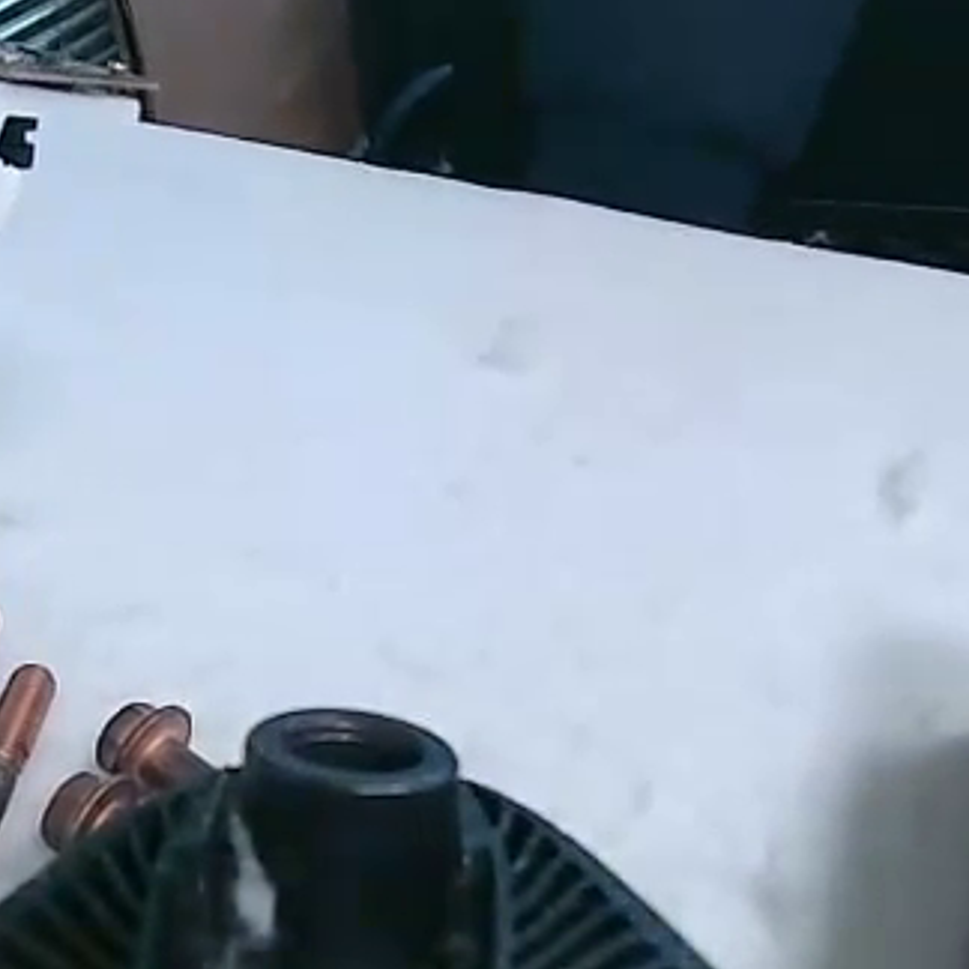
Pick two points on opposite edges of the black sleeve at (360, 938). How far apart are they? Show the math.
Physical size ≈ 2.0 cm
Edges: (234, 929), (449, 945)
Apparent size = √((449 − 234)² + (945 − 929)²) = 216 px
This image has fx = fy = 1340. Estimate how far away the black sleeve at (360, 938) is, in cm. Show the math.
Distance = focal length × physical size / apparent size = 1340 × 2.0 / 216 = 12.4 cm
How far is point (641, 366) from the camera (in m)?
0.376
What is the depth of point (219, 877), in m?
0.124
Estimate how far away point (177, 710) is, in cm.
25.6
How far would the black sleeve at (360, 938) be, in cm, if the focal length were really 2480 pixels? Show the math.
Distance = focal length × physical size / apparent size = 2480 × 2.0 / 216 = 23.0 cm
